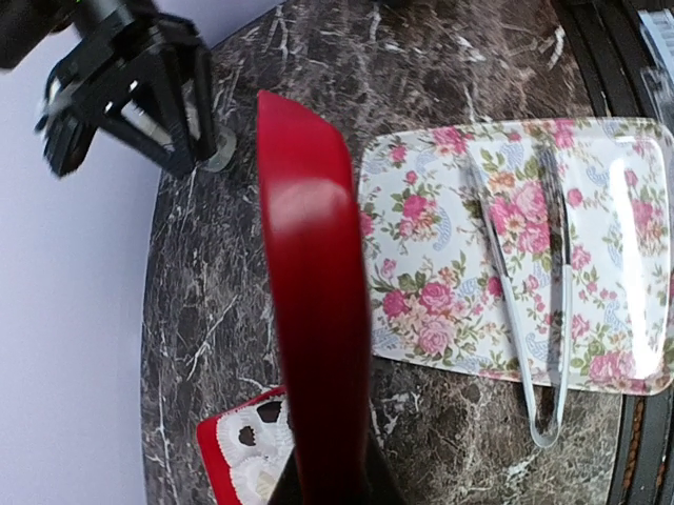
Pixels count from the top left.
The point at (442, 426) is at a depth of 0.28 m.
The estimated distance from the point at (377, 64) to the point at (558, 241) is 0.29 m.
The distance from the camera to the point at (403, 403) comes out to 0.30 m.
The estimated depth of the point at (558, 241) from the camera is 0.25 m.
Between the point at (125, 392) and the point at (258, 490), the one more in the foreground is the point at (258, 490).
